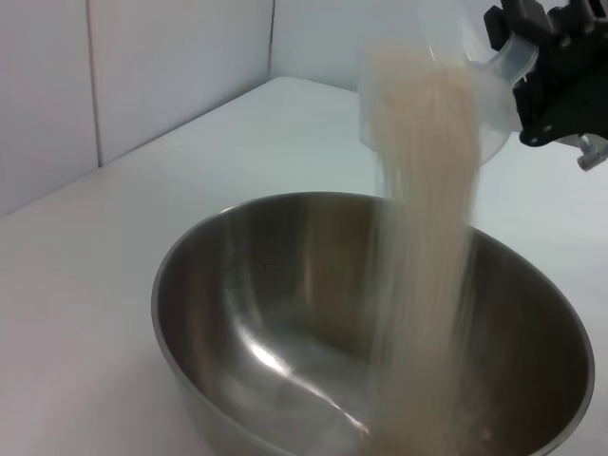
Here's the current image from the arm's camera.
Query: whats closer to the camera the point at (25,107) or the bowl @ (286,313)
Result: the bowl @ (286,313)
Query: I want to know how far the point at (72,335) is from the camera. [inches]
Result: 14.8 in
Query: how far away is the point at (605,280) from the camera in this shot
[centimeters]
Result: 49.2 cm
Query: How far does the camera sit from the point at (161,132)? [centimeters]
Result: 64.5 cm
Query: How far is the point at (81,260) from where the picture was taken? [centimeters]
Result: 44.2 cm
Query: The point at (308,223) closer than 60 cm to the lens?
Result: yes
